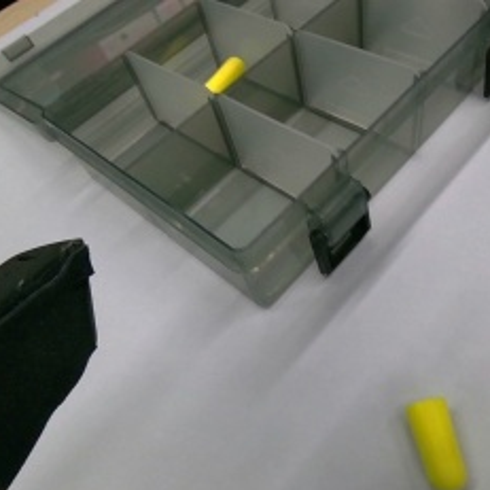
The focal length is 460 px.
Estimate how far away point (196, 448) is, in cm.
14.9
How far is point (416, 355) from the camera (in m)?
0.15
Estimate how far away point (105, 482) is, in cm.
14.8
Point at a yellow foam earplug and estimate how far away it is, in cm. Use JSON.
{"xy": [427, 412], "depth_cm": 13.3}
